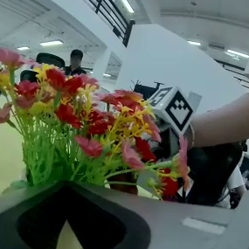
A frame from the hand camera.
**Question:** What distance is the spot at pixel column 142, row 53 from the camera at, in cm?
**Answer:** 387.6

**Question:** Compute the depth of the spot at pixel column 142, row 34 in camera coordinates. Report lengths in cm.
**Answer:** 392.5

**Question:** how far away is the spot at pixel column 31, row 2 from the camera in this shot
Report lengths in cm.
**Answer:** 168.3

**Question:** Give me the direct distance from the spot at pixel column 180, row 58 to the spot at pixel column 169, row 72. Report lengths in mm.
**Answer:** 537

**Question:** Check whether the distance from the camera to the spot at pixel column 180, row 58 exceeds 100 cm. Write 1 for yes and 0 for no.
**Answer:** 1

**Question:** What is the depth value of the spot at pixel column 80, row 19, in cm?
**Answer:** 216.3

